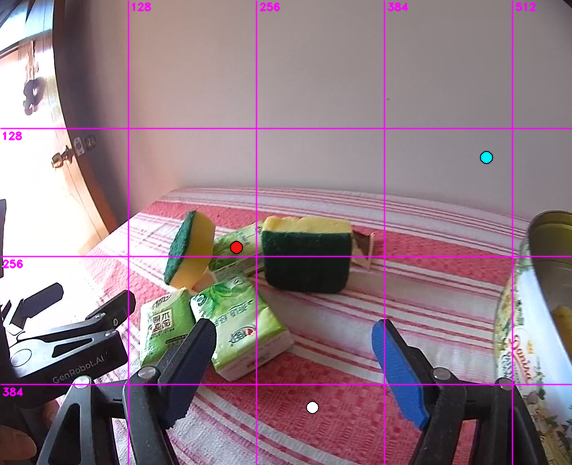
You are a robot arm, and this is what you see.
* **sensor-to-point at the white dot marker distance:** 121 millimetres.
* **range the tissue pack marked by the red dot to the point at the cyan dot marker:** 328 millimetres.
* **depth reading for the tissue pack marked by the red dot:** 230 millimetres.
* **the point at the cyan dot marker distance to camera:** 237 millimetres.
